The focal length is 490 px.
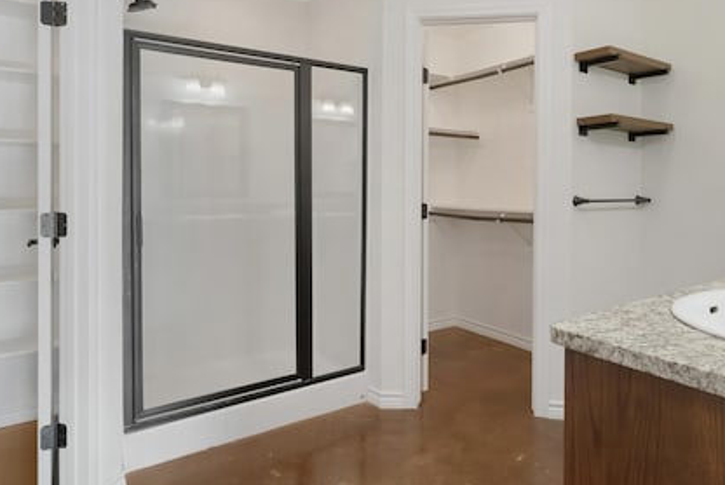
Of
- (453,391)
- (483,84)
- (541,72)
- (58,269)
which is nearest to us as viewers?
(58,269)

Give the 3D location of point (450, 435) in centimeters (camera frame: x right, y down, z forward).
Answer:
(44, 91, 240)

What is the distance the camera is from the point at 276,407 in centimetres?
255

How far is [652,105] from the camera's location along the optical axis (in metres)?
2.53

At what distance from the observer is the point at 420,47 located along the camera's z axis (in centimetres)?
248

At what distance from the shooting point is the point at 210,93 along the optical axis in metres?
2.37

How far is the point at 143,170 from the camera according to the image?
2225 millimetres

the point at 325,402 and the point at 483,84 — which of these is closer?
the point at 325,402

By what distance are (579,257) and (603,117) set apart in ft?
2.38

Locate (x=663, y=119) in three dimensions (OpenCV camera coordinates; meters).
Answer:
(1.69, -0.69, 2.48)

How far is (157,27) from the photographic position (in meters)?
2.87

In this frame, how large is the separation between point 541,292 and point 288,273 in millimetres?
1331

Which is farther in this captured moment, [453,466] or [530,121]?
[530,121]

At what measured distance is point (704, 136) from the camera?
231 cm

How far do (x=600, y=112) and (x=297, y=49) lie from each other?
1988 mm

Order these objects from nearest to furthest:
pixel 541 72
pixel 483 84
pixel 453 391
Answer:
pixel 541 72
pixel 453 391
pixel 483 84

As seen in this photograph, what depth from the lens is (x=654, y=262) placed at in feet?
8.65

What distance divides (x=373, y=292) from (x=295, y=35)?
71.1 inches

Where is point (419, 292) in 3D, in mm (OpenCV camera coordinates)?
(322, 261, 2670)

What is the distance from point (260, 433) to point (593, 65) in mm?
2487

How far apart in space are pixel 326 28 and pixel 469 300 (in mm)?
2368

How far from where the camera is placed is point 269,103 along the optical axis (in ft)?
8.29

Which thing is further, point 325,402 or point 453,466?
point 325,402
